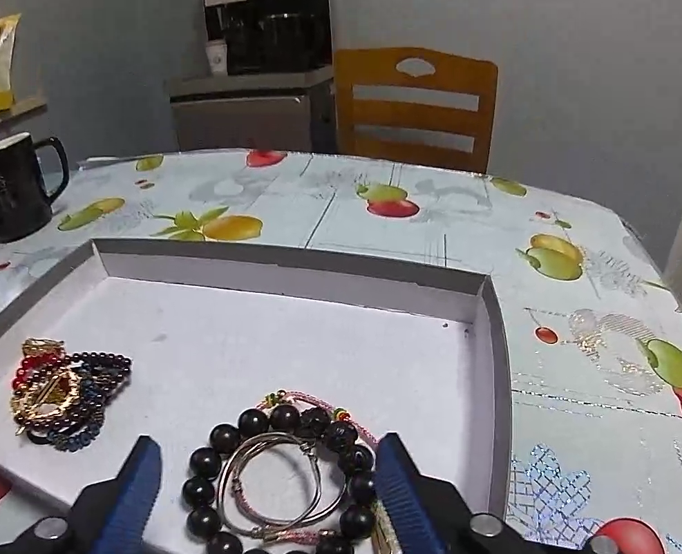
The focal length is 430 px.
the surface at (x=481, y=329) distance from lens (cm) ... 23.4
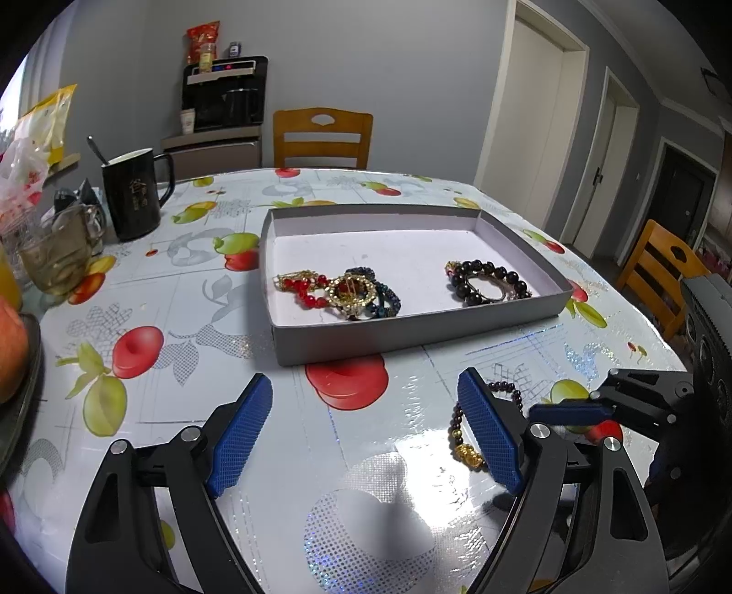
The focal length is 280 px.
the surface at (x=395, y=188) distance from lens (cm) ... 52.1
